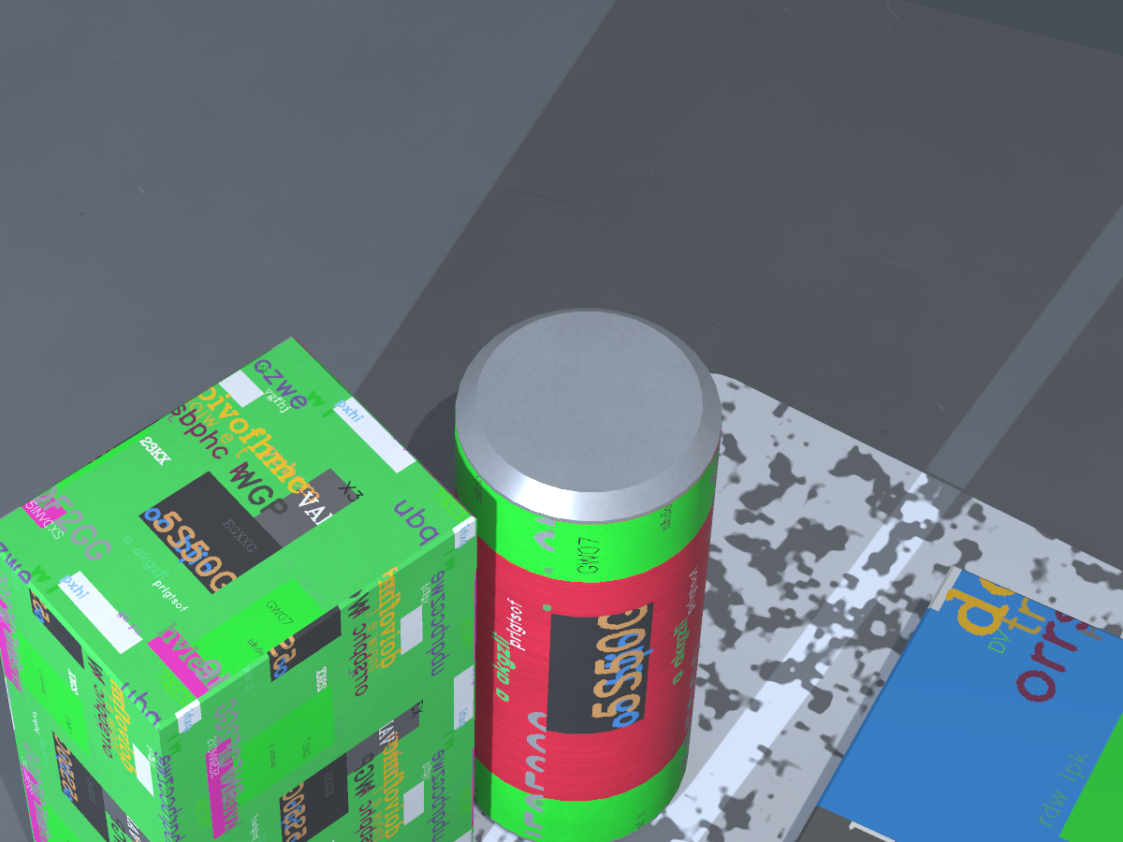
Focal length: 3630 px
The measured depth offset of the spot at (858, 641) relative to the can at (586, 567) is 128 mm.
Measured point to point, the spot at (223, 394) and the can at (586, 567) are 80 mm apart.
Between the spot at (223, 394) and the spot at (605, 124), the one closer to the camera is the spot at (223, 394).
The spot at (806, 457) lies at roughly 877 mm from the camera.
